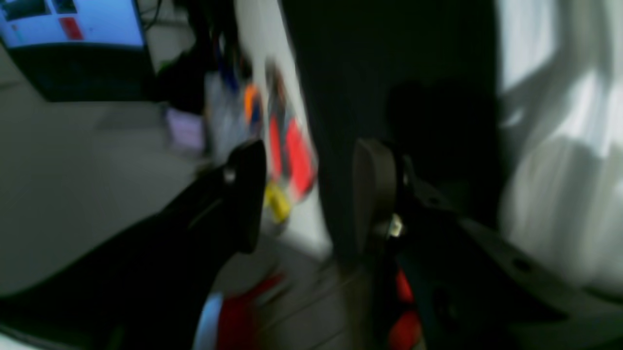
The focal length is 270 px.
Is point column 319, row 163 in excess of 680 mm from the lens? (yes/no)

No.

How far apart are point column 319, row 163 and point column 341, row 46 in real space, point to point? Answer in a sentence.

distance from point column 319, row 163 to point column 341, row 46 is roughly 122 mm

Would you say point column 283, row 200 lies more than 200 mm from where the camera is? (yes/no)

Yes.

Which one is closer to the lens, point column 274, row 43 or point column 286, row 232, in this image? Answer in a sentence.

When point column 274, row 43 and point column 286, row 232 are compared by distance to the camera, the closer is point column 274, row 43.

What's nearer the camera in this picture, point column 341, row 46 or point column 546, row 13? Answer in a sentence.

Between point column 341, row 46 and point column 546, row 13, the lens is nearest to point column 546, row 13.

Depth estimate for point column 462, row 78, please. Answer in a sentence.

Relative to the camera, point column 462, row 78 sits at a depth of 134 mm.

